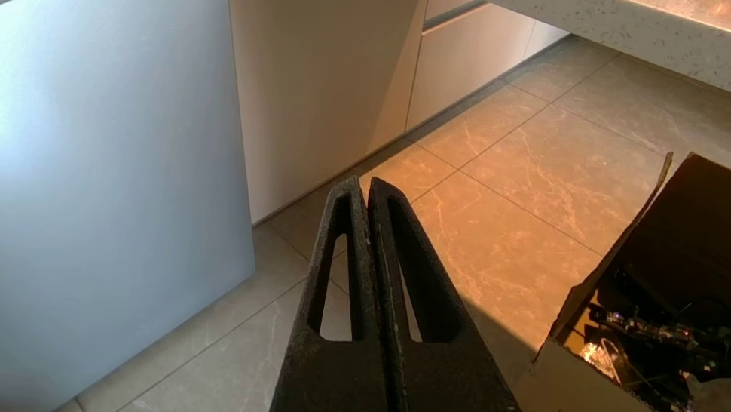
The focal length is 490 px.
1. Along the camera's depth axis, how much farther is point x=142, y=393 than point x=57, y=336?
Approx. 15.5 centimetres.
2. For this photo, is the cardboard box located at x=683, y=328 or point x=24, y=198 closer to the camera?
Point x=24, y=198.
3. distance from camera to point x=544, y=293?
Approx. 122.4 centimetres.
